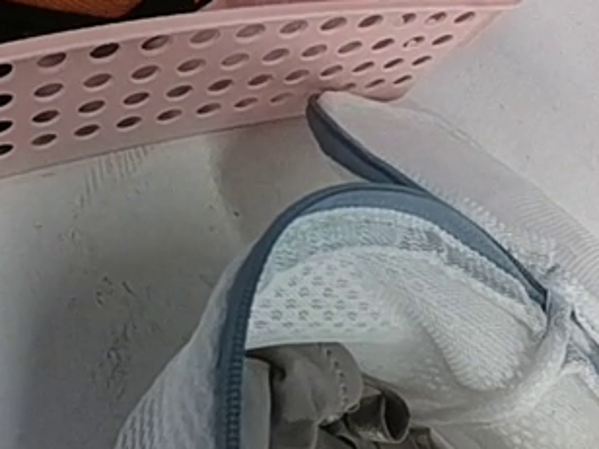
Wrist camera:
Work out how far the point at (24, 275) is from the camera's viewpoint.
8.2 inches.
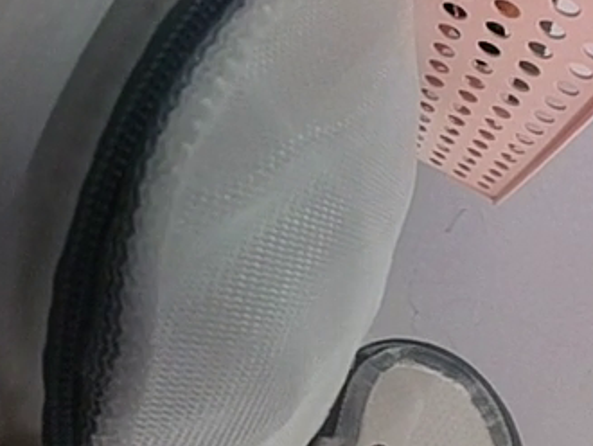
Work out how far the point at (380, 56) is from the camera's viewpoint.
3.8 inches.
